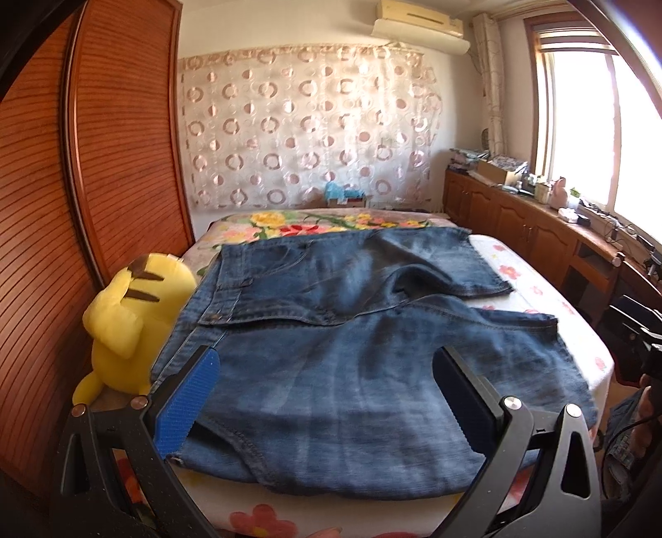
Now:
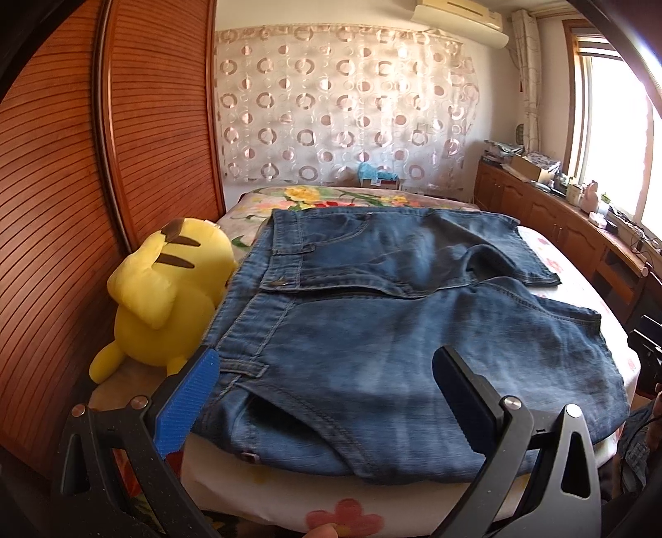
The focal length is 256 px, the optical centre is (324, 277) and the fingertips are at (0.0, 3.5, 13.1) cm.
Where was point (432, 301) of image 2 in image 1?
[350, 326]
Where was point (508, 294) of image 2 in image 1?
[439, 312]
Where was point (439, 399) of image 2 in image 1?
[343, 421]
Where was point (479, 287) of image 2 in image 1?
[405, 308]
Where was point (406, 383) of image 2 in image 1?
[310, 405]
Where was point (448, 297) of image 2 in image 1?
[369, 321]
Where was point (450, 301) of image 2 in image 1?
[371, 325]
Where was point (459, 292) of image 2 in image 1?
[382, 315]
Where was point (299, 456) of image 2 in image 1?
[214, 463]
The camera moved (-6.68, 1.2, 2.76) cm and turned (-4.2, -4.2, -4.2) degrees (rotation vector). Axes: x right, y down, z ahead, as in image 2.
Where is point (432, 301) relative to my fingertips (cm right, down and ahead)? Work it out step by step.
Same point in image 1: (350, 326)
Lens distortion: too large to triangulate
Estimated depth ≈ 25.0 cm
Right of the camera ≈ 11.4 cm
Down from the camera ≈ 2.5 cm
From the fingertips = (right, down, depth) − fingertips = (11.4, 2.5, 25.0) − (0.0, 3.5, 13.1) = (11.4, -1.0, 11.9) cm
Would the fingertips close on that exact spot? no
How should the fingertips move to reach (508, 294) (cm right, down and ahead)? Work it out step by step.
Same point in image 1: (439, 312)
Lens distortion: too large to triangulate
Estimated depth ≈ 25.4 cm
Right of the camera ≈ 22.7 cm
Down from the camera ≈ 2.1 cm
From the fingertips = (right, down, depth) − fingertips = (22.7, 2.1, 25.4) − (0.0, 3.5, 13.1) = (22.7, -1.4, 12.3) cm
Would the fingertips close on that exact spot? no
